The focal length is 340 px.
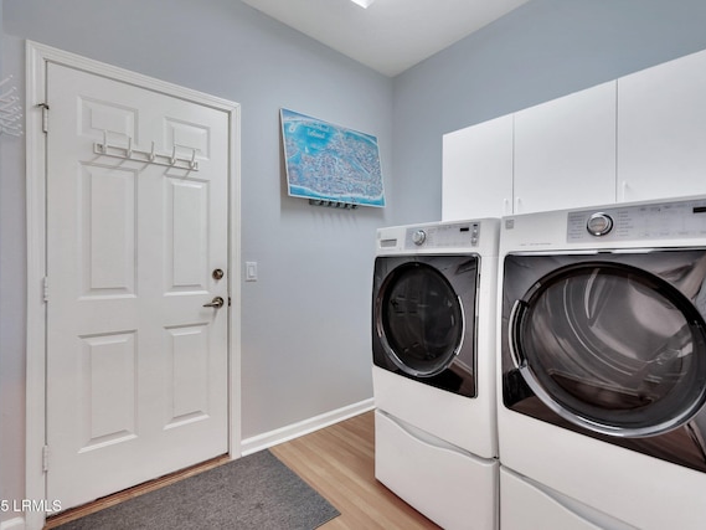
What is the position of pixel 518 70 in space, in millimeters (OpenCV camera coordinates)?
(1004, -1182, 2061)

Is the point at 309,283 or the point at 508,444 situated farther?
the point at 309,283

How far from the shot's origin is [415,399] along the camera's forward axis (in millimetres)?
1498

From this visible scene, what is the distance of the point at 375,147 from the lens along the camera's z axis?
2.71 m

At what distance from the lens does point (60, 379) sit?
1556 millimetres

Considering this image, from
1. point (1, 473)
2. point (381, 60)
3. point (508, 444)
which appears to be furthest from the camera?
point (381, 60)

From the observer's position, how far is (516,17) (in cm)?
204

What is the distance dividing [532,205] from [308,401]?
185 cm

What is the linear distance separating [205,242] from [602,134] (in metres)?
1.99

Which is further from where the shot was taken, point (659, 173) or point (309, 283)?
point (309, 283)

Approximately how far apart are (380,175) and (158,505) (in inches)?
94.9

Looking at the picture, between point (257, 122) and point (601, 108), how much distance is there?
1786 mm

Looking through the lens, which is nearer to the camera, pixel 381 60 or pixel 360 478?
pixel 360 478

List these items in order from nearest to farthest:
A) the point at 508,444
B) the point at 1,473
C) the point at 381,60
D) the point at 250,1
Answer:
the point at 508,444 → the point at 1,473 → the point at 250,1 → the point at 381,60

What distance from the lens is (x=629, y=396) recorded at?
0.95 meters

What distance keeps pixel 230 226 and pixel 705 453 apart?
209 centimetres

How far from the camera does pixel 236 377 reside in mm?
2032

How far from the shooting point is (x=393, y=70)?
2.75 m

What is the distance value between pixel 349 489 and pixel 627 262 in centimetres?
159

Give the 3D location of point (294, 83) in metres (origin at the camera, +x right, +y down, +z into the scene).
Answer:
(-0.38, -1.19, 2.27)

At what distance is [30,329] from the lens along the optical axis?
149cm

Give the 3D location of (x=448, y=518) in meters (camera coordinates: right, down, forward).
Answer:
(0.39, 1.02, 1.38)

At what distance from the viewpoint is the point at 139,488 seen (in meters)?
1.75
